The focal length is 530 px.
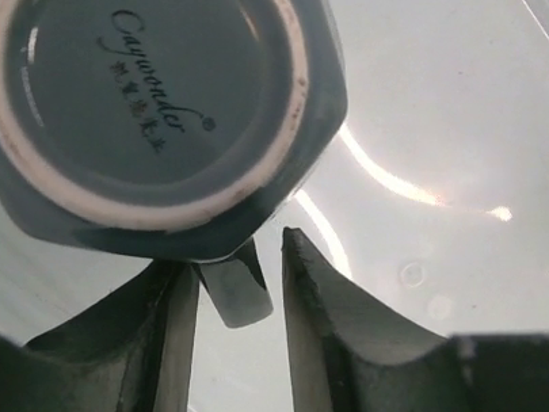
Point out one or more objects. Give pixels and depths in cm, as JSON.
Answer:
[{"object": "mug", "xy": [144, 60], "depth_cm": 9.5}]

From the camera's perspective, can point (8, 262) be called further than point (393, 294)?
No

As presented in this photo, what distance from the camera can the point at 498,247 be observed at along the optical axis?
0.232 metres

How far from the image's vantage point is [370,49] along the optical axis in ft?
0.647

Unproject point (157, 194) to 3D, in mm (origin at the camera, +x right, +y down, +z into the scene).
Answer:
(-22, -2, 98)

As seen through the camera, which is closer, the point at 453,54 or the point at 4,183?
the point at 4,183

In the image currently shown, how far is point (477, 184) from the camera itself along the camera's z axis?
22.2 centimetres

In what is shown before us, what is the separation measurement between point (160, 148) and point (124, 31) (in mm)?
22

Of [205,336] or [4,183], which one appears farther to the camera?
[205,336]

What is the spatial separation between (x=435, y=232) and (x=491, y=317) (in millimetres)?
51

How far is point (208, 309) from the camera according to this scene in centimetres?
21.1

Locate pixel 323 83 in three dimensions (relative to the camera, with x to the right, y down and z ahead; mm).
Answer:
(9, -22, 94)

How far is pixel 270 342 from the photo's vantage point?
0.721ft

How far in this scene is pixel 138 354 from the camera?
0.068 meters

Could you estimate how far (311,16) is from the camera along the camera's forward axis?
9.4 centimetres

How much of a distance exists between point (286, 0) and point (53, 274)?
0.145 m

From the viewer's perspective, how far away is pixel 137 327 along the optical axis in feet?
0.260

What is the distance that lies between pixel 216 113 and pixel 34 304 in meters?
0.135
